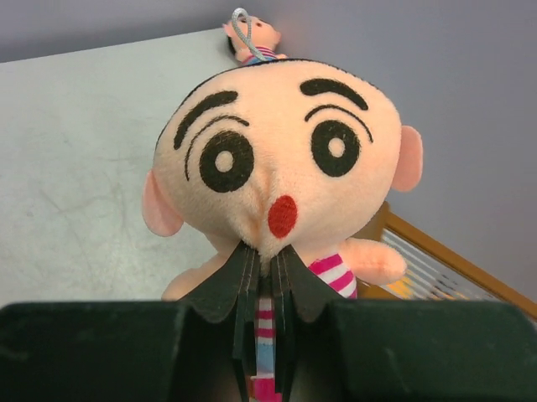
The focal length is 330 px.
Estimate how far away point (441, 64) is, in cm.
53.6
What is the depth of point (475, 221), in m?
0.603
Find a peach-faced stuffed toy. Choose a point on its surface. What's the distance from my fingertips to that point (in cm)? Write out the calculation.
Where the fingertips would meet: pixel (260, 241), depth ≈ 14.9 cm
Peach-faced stuffed toy: pixel (294, 163), depth ≈ 11.8 cm
Forward = object depth − fingertip depth = 11.8 − 14.9 = -3.1 cm
Right of the fingertips ≈ 1.3 cm
Down from the fingertips ≈ -3.2 cm
Straight-line distance = √(forward² + right² + down²) = √((-3.1)² + 1.3² + (-3.2)²) = 4.6 cm
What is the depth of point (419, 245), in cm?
33.4
